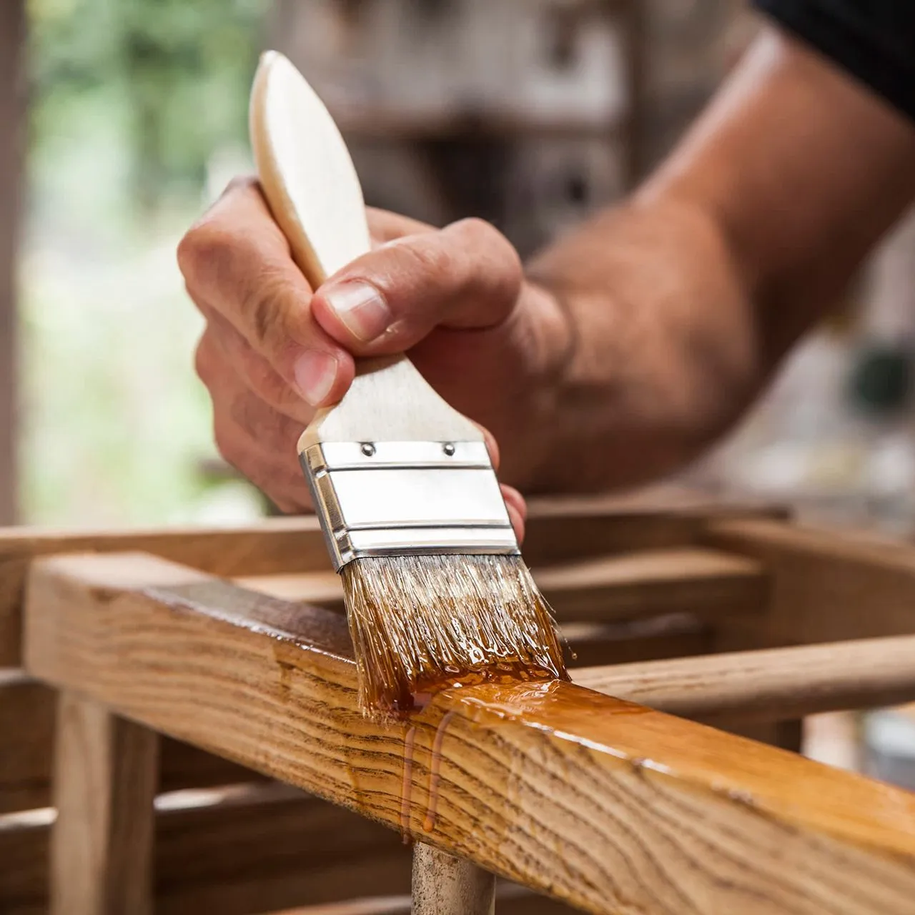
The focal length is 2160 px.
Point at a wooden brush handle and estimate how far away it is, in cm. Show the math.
Location: (327, 249)
Edges: (264, 53), (401, 440)
Span in the image = √((401 − 264)² + (440 − 53)²) = 411 px
True span ≈ 12.5 cm
Distance = focal length × true span / span in the image = 2160 × 12.5 / 411 = 65.7 cm
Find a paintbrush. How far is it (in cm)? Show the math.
Location: (398, 462)
Edges: (266, 56), (464, 682)
Span in the image = √((464 − 266)² + (682 − 56)²) = 657 px
True span ≈ 18.0 cm
Distance = focal length × true span / span in the image = 2160 × 18.0 / 657 = 59.2 cm
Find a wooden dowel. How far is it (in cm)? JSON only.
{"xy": [841, 673], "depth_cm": 66.3}
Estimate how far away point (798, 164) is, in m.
0.939
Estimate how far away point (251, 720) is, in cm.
60.1
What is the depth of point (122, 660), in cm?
65.4
